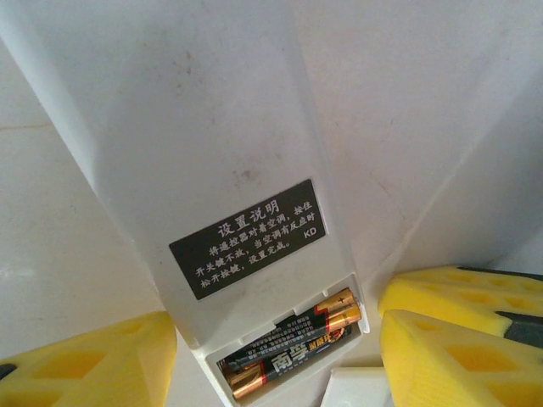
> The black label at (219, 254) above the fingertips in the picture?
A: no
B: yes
B
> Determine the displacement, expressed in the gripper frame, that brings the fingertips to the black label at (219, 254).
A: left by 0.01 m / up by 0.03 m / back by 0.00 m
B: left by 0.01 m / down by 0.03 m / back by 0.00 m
A
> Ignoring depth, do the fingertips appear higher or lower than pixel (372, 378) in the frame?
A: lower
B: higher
B
